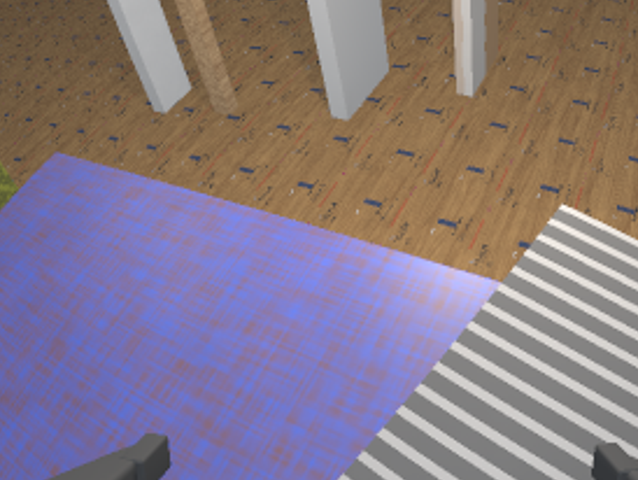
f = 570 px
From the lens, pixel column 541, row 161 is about 1384 millimeters away.
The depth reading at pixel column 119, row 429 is 327 millimeters.
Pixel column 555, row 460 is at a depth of 260 millimeters.
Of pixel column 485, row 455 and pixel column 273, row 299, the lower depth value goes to pixel column 485, row 455.
